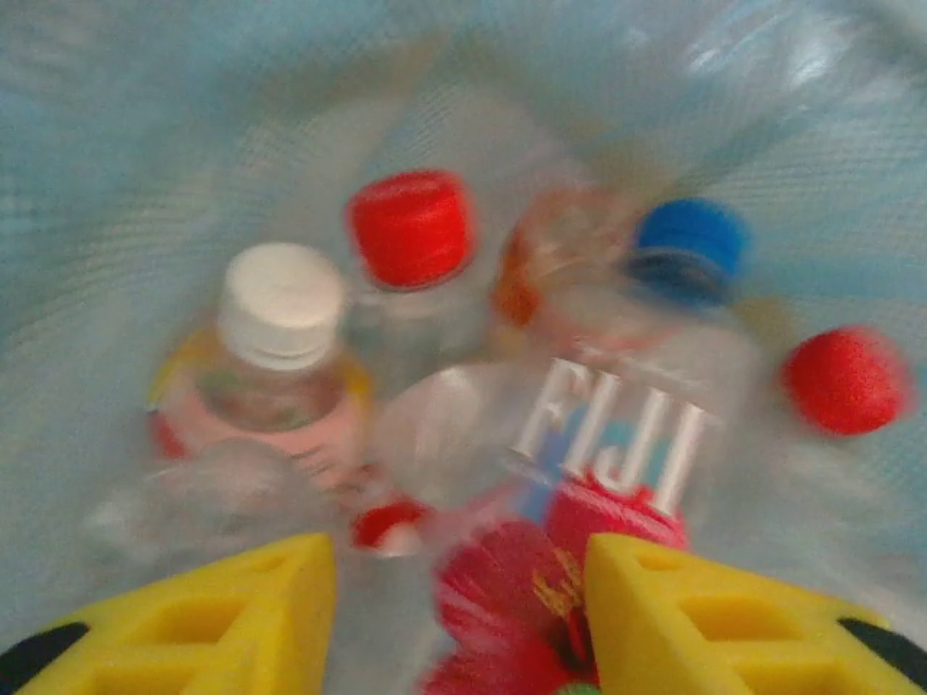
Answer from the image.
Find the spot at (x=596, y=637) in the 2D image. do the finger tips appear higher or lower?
In the 2D image, the finger tips appear higher than the spot at (x=596, y=637).

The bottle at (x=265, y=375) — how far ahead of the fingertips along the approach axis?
67 millimetres more.

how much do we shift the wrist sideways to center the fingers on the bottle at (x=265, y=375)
52 millimetres left.

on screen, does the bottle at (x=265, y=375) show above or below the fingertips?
The bottle at (x=265, y=375) appears above the fingertips in the photo.

